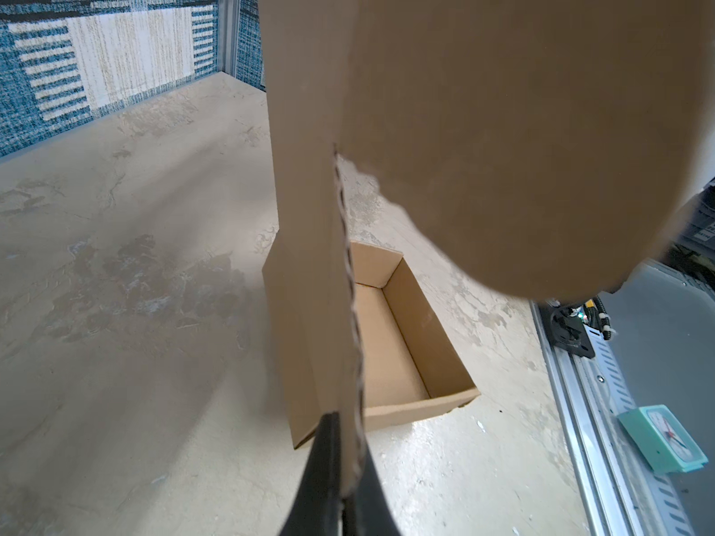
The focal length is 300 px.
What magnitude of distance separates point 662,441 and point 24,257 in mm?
698

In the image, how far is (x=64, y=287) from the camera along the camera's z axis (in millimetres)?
259

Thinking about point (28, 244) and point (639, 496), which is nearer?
point (28, 244)

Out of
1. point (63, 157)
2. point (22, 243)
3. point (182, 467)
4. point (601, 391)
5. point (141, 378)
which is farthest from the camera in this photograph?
point (601, 391)

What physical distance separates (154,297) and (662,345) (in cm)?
79.0

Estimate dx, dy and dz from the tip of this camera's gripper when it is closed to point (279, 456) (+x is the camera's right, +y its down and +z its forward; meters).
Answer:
(-0.058, 0.095, 0.149)

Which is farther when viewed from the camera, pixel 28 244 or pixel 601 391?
pixel 601 391

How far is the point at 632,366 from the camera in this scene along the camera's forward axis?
19.69 inches

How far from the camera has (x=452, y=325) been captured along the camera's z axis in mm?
411

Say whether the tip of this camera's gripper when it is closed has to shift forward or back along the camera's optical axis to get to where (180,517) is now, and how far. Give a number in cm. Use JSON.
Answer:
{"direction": "forward", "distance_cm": 10.6}

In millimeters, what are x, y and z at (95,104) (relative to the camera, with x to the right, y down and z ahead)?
(-406, -237, 432)

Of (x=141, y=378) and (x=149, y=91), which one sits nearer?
(x=141, y=378)

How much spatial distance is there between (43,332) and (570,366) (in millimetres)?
605

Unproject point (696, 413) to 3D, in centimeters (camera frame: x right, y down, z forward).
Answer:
(49.0, 19.6, 47.7)

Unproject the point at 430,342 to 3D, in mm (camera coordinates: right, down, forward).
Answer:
(75, 72, 321)

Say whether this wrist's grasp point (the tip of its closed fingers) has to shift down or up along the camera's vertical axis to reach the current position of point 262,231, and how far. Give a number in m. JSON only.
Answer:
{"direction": "up", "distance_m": 0.094}

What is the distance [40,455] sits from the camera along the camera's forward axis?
192mm

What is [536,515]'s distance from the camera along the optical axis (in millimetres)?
297

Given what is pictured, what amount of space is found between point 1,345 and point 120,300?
81 millimetres

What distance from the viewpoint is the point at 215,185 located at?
0.41 m

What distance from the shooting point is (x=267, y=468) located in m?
0.24

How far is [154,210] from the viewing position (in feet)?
1.15

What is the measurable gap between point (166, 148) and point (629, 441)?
71.8 cm

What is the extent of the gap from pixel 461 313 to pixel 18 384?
1.499 feet

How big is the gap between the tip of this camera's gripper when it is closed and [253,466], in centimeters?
18.5

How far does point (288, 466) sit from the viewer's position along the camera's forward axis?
0.24 meters

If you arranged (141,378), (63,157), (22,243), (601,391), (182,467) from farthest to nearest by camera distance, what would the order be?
(601,391) → (63,157) → (22,243) → (141,378) → (182,467)
